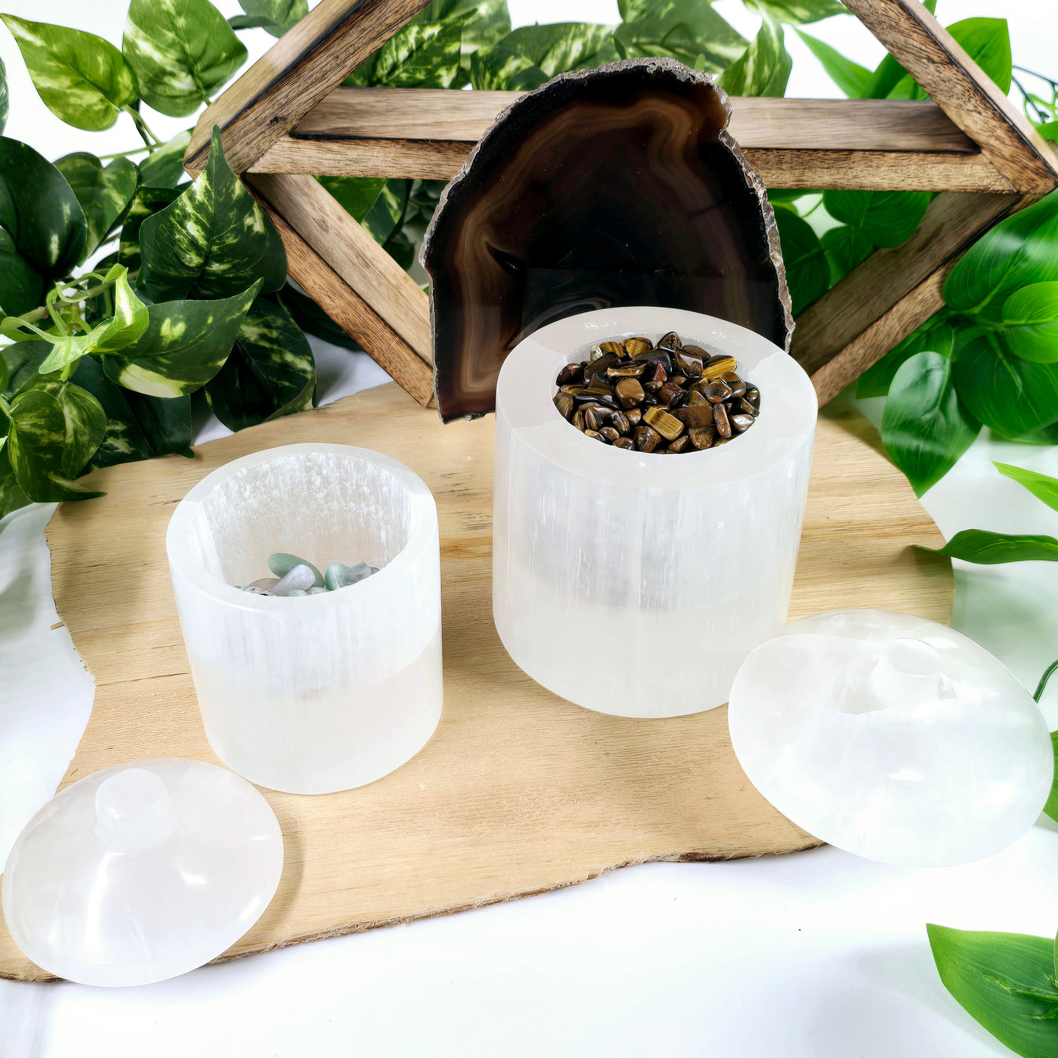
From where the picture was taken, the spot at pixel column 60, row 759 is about 0.524 meters away.
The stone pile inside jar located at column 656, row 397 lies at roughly 0.518 meters from the camera.
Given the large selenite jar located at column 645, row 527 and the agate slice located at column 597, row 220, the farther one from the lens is the agate slice.
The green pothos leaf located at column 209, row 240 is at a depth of 0.575 meters.
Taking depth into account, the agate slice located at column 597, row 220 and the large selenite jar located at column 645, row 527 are 0.139 meters apart.
